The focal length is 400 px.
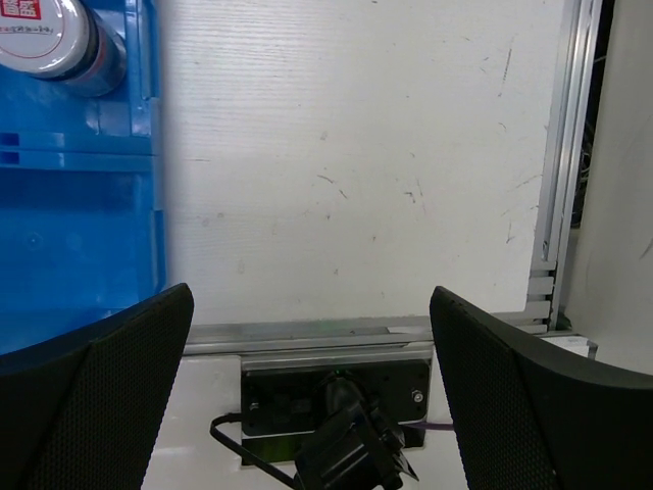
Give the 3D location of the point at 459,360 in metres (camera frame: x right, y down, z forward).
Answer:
(0.039, 0.032, 0.116)

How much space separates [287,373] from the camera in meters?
0.407

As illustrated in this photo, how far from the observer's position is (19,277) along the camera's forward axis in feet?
1.134

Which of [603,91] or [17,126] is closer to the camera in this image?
[17,126]

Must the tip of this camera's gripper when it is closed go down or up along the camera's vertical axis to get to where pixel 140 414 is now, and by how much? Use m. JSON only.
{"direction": "down", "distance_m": 0.029}

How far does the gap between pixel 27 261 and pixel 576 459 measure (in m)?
0.412

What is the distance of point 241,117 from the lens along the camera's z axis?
1.158ft

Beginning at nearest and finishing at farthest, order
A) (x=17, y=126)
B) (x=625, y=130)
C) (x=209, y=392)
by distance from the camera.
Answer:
(x=17, y=126), (x=209, y=392), (x=625, y=130)

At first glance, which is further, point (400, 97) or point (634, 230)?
point (634, 230)

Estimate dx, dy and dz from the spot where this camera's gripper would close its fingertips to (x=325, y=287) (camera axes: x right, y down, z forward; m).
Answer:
(0.006, 0.020, 0.251)

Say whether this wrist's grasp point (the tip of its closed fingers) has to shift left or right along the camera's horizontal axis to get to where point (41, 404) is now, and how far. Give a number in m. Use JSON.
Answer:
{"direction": "left", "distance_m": 0.045}

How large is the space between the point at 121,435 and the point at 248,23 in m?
0.338

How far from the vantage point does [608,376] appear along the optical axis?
0.226 ft

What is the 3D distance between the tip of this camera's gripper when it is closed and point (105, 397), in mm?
75

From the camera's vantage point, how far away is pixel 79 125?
1.078 ft

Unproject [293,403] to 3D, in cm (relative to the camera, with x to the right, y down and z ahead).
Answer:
(-3.5, 15.9, 41.5)

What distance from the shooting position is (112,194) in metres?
0.344

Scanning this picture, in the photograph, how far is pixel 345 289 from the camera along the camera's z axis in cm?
40.4

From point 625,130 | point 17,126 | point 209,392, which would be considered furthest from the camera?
point 625,130

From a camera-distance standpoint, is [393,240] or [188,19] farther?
[393,240]

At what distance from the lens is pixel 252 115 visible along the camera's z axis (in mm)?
354

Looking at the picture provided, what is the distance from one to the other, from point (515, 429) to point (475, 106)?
368mm

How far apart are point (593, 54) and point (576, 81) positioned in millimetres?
44

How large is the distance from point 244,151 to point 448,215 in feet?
0.691

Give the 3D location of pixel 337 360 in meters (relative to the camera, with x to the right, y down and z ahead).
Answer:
(0.011, 0.114, 0.416)

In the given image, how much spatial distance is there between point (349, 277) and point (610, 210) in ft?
1.019

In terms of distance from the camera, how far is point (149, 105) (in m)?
0.289
